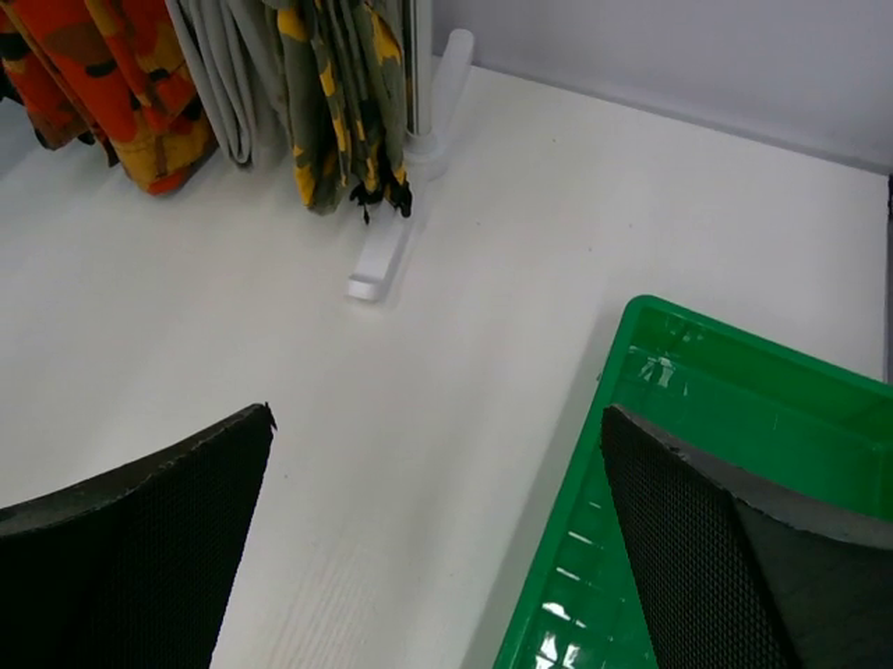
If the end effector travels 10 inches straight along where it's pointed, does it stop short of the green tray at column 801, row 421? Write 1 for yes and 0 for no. 0
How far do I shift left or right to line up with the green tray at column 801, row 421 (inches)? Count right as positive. 11.7
